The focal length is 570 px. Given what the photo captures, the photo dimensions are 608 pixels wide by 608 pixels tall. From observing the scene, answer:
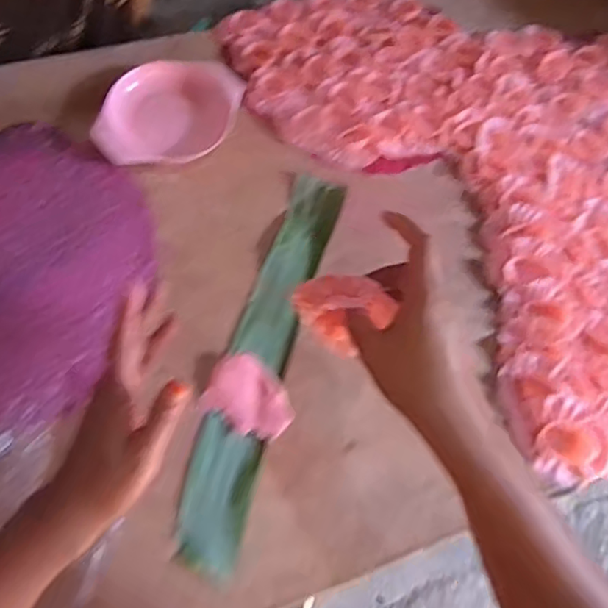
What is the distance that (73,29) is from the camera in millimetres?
650

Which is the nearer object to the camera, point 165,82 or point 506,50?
point 165,82

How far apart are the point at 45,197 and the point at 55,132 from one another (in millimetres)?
93

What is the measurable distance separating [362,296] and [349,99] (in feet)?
1.21

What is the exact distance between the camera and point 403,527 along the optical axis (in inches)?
22.20

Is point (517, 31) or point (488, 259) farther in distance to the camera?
point (517, 31)

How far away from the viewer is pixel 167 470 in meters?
0.53

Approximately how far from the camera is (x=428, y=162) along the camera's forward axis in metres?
0.74

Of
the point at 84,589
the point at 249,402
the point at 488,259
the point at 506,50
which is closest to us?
the point at 84,589

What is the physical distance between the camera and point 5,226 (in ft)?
1.81

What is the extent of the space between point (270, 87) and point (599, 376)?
1.548 feet

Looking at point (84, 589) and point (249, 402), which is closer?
point (84, 589)

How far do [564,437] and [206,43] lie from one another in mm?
603

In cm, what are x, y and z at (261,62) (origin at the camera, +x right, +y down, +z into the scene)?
(-5.8, -32.5, 72.5)

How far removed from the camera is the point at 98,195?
59.9 cm

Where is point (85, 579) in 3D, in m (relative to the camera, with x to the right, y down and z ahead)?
(-0.182, 0.220, 0.479)

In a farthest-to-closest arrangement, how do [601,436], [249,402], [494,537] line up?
[601,436] > [249,402] > [494,537]

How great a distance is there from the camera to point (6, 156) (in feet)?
1.92

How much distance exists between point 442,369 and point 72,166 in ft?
1.46

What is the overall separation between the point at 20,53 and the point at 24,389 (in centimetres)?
44.8

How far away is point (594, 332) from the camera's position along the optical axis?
0.68 meters

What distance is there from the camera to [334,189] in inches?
26.74

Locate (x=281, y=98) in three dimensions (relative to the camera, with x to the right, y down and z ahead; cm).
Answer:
(-3.2, -26.7, 70.8)
